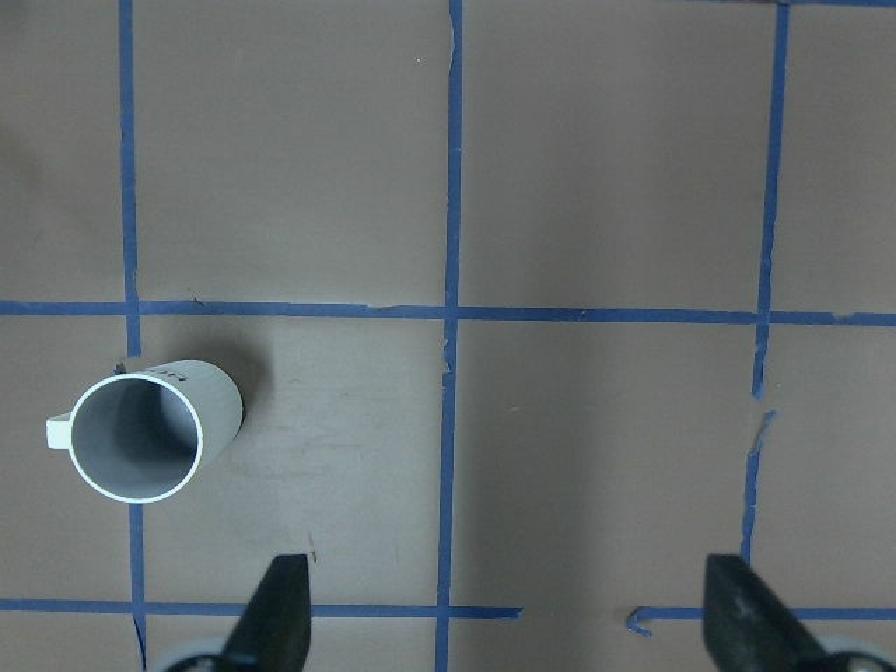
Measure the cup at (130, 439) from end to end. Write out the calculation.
True size ≈ 11.2 cm
Edges: (85, 481), (212, 364)
Size in the image = √((212 - 85)² + (481 - 364)²) = 173 px
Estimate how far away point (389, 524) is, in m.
0.508
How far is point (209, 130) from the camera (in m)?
0.477
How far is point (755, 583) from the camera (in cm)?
12.9
